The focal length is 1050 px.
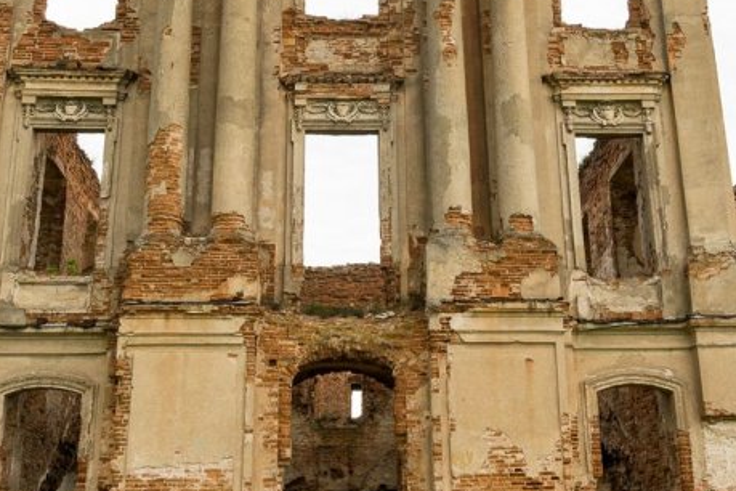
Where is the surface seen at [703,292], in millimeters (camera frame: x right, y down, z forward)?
(4310, 595, 13613)

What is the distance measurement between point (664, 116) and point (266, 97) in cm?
554

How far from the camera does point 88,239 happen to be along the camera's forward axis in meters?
19.9

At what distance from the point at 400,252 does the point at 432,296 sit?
99 centimetres

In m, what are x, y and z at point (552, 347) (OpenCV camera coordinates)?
(2.23, 1.22, 12.86)

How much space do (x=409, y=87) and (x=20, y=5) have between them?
5.71 m

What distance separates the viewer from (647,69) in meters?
14.7

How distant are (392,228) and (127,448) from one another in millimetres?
4279

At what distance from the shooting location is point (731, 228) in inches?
549

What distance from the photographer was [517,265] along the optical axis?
13.1 meters

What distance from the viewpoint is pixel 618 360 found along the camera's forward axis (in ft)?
44.5

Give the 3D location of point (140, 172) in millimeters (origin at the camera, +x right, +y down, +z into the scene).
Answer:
(-3037, -978, 13927)

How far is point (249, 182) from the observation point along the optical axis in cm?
1352

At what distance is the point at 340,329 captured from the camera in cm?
1304

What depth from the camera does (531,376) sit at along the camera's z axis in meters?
12.8

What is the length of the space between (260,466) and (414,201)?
389 cm

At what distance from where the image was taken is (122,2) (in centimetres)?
1481

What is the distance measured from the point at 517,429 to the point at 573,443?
0.85 meters
